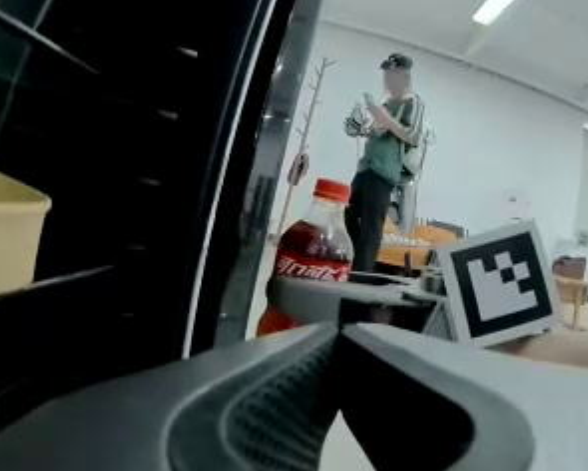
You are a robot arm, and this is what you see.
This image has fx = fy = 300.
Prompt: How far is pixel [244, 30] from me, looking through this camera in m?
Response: 0.27 meters

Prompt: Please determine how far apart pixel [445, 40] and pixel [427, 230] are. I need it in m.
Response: 2.41 meters

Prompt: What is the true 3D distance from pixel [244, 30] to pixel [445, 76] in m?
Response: 3.84 meters

